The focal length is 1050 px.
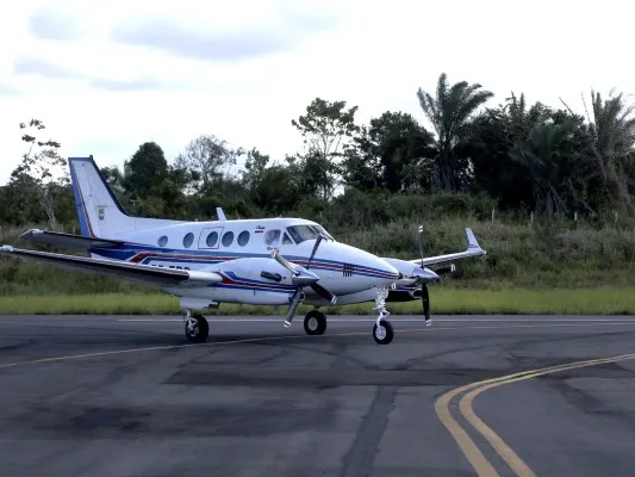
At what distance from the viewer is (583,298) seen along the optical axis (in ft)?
114

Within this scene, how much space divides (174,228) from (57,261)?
11.8ft

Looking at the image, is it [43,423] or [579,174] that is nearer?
[43,423]

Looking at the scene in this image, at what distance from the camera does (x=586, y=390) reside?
1411 cm

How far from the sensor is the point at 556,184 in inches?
2238

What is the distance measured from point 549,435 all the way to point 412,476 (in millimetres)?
2500

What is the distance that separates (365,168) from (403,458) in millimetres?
55403

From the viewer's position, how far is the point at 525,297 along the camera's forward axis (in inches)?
1384

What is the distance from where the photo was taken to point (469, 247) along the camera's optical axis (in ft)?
90.7

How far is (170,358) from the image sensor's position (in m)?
19.3

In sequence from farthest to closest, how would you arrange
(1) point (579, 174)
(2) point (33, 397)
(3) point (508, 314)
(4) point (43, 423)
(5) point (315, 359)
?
(1) point (579, 174) > (3) point (508, 314) > (5) point (315, 359) > (2) point (33, 397) > (4) point (43, 423)

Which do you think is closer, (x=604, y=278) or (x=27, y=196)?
(x=604, y=278)

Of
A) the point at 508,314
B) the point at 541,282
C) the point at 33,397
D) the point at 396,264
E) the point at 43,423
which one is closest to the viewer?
the point at 43,423

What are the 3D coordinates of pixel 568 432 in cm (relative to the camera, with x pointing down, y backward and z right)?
(198, -1070, 256)

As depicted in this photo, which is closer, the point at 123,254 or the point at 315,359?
the point at 315,359

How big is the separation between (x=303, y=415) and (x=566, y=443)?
3224mm

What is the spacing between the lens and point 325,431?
1087 centimetres

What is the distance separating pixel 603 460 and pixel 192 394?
6.50m

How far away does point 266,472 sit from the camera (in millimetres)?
8739

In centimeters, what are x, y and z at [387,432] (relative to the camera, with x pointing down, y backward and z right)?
(198, -1071, 72)

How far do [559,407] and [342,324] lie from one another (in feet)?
49.7

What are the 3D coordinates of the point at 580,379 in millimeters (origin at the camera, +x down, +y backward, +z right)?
(2061, -15310, 3844)

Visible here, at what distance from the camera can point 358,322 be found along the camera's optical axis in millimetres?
28509
